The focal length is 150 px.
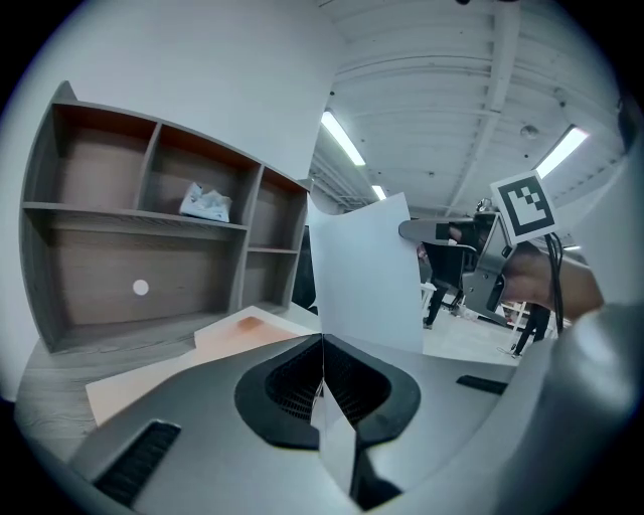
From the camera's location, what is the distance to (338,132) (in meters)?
1.532

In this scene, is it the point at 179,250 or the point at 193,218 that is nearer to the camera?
the point at 193,218

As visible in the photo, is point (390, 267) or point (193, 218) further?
point (193, 218)

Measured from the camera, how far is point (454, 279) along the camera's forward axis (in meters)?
0.172

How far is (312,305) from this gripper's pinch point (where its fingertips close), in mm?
1320

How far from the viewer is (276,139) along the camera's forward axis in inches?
21.27

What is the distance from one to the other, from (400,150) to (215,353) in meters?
3.170

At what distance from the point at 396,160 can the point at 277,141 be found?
2.762 m

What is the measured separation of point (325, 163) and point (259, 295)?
124.33 inches

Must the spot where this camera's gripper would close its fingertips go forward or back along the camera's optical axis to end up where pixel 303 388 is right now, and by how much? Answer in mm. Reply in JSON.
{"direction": "back", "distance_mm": 30}

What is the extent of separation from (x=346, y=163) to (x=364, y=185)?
103.0 cm

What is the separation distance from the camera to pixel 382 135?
6.002 feet

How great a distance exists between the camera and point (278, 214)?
680mm

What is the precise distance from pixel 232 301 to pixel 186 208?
0.348 m

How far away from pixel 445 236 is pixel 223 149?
0.525 meters

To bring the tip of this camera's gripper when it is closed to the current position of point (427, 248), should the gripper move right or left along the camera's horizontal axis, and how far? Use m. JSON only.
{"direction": "right", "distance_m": 0.145}

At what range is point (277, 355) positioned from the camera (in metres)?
0.075

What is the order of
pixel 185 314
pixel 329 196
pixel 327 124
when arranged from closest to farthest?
pixel 185 314, pixel 327 124, pixel 329 196

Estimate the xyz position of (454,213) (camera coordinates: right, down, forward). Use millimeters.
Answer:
(3816, -1307, 3361)

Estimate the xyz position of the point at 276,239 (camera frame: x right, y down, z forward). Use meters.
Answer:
(-0.205, -0.095, 0.706)

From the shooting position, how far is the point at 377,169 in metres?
2.847

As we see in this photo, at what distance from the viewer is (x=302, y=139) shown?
0.651 m

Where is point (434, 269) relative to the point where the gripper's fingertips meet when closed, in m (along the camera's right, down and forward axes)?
(0.160, -0.040, 0.081)

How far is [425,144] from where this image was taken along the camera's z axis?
1691 millimetres

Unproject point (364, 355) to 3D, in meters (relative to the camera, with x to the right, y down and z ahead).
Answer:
(0.025, 0.053, 0.074)

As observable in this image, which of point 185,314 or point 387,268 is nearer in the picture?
point 387,268

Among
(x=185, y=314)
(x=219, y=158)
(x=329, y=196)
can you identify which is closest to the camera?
(x=219, y=158)
